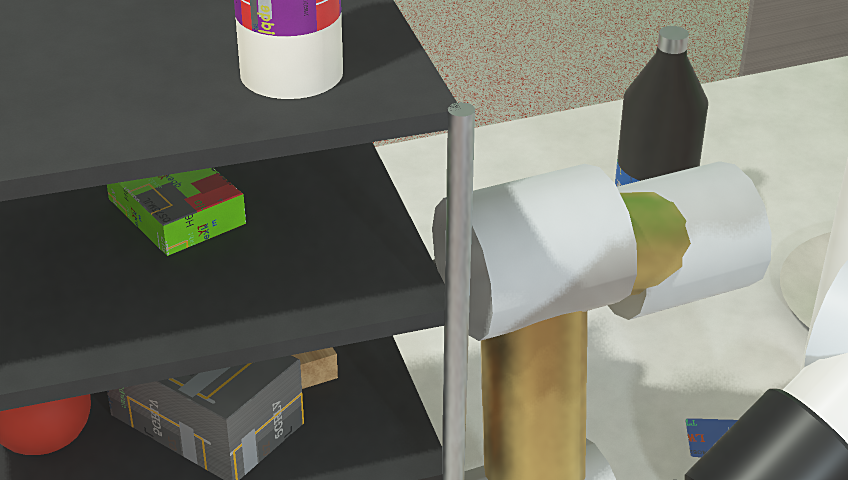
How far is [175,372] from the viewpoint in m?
0.861

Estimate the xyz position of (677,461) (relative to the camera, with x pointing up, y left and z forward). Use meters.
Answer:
(-0.216, -0.247, 1.410)

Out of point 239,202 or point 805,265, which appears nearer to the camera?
point 239,202

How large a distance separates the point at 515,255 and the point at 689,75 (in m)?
0.596

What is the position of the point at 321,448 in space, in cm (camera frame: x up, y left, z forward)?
(-14.4, 7.1, 100.1)

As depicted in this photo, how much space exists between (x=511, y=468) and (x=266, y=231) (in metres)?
0.260

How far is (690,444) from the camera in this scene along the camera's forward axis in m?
1.428

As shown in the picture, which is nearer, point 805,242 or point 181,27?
point 181,27

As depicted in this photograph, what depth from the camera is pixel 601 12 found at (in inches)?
146.61

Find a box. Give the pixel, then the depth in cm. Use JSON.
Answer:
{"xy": [180, 207], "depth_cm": 93.9}

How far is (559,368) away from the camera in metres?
1.011

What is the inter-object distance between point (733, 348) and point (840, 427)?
0.773 meters

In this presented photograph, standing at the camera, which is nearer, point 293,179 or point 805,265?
point 293,179

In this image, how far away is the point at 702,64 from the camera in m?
3.509

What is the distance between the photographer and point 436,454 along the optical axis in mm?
997

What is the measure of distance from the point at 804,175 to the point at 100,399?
42.06 inches

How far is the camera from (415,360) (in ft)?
5.015

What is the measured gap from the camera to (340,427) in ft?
3.338
